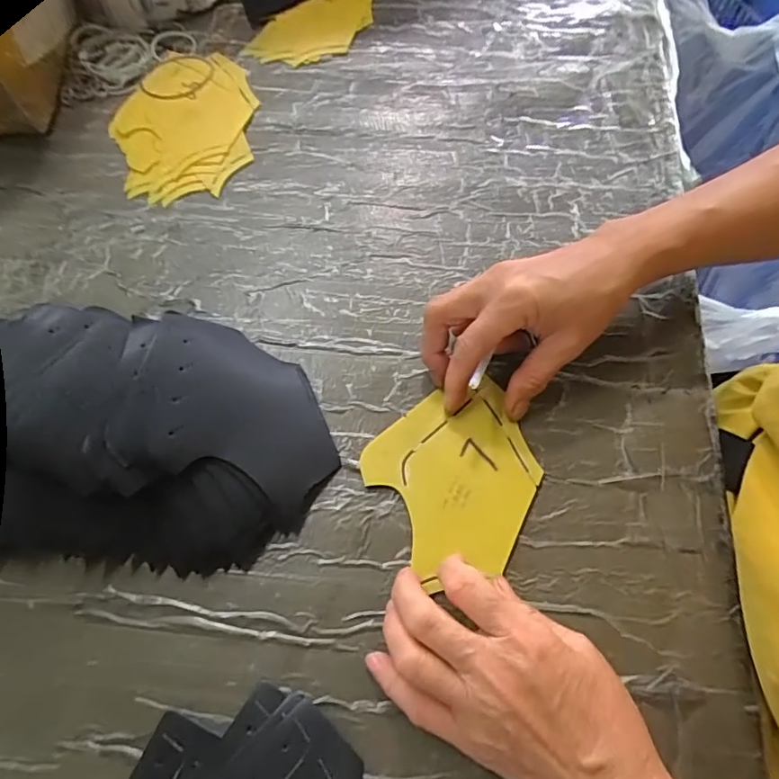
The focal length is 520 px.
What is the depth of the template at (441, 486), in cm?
32.2
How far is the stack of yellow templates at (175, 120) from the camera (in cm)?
44.9
